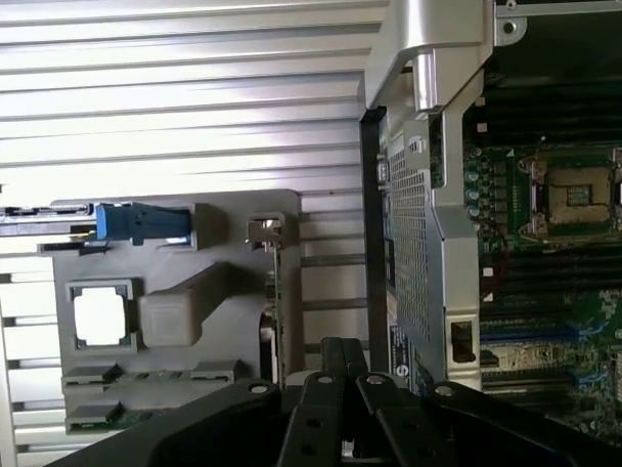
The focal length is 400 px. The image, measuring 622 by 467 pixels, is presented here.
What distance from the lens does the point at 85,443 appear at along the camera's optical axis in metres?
0.367

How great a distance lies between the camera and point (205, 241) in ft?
1.103

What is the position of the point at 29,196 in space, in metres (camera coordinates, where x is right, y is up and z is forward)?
(-0.256, 0.034, 0.361)

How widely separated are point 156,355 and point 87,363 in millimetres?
62

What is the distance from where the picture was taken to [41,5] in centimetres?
35.4

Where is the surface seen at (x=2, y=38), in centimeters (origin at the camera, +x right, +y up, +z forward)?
(-27.3, 17.3, 35.6)

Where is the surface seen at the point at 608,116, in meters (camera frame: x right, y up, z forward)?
(0.246, 0.097, 0.332)

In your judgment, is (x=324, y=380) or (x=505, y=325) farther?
(x=505, y=325)

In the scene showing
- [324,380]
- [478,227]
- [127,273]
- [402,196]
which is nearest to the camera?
[324,380]

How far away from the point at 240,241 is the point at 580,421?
1.109 ft

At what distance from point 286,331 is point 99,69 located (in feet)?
0.939

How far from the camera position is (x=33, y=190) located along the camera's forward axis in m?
0.361

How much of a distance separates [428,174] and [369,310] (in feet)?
0.563

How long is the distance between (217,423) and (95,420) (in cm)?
31.6

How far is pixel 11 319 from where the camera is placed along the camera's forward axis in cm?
36.3

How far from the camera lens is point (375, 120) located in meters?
0.330

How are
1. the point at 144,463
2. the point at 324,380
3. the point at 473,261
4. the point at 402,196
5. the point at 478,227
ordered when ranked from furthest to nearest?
the point at 478,227 > the point at 402,196 > the point at 473,261 > the point at 324,380 > the point at 144,463

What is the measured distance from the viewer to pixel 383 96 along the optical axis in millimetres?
274

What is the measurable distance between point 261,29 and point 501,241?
27.6 centimetres

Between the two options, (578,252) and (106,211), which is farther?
(578,252)

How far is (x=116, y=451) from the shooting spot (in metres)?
0.076

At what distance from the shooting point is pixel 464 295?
0.189 metres
